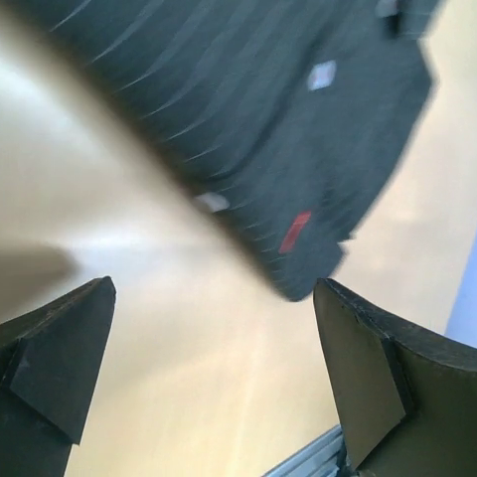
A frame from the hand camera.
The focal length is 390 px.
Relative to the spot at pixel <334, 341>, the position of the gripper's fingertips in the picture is higher.
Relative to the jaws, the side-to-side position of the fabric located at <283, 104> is 3.0 centimeters to the right.
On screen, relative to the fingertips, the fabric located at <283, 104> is higher.
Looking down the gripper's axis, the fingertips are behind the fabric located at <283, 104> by 7.1 centimeters.
